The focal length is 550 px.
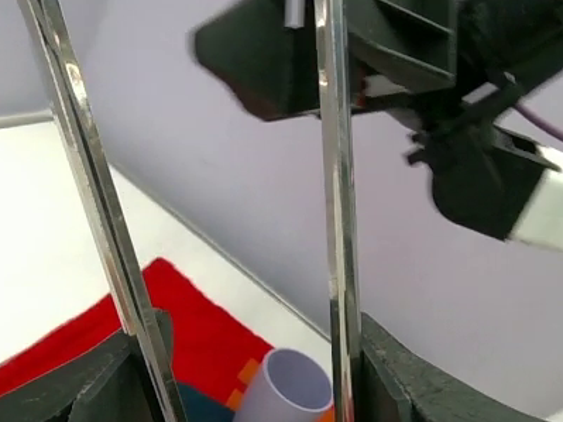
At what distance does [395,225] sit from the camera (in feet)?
2.513

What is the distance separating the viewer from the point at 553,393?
0.733 m

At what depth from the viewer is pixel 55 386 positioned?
0.299 feet

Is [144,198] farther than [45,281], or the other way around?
[144,198]

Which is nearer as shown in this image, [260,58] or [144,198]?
[260,58]

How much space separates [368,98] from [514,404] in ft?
2.108

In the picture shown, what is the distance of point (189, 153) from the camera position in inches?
34.33

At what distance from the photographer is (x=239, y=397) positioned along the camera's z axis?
60.3 cm

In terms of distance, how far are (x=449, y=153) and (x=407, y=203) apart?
419mm

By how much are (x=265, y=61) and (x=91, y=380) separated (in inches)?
8.70

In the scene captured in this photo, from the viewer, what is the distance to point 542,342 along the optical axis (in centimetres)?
72.2

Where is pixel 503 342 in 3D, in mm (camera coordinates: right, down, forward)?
(304, 180, 744)

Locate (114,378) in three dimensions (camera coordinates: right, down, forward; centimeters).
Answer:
(-3.1, 3.2, 10.1)

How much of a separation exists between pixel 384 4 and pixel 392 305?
61.3cm

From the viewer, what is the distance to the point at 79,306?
60.3cm

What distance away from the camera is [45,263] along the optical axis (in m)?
0.632

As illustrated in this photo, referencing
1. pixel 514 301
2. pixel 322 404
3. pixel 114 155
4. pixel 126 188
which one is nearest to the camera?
pixel 322 404

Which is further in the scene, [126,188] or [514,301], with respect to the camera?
[126,188]

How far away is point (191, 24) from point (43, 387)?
0.793 meters

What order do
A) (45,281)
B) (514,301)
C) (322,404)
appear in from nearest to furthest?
(322,404), (45,281), (514,301)

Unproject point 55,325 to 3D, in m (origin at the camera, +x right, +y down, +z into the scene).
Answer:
(-0.236, 0.120, 0.566)

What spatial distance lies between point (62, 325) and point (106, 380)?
518 millimetres

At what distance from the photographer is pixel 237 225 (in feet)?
2.836
